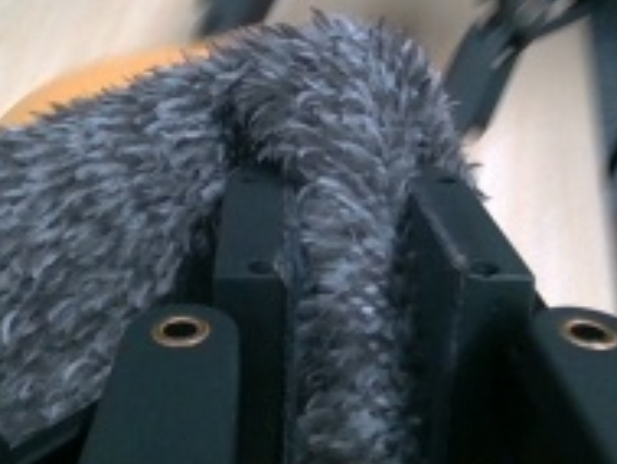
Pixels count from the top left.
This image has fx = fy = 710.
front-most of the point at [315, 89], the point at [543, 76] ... point at [315, 89]
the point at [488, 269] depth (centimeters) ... 7.9
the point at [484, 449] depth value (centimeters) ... 8.2
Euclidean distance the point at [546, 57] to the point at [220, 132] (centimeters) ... 25.4
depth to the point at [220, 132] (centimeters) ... 9.3
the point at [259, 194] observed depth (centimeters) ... 8.9
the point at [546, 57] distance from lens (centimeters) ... 31.0
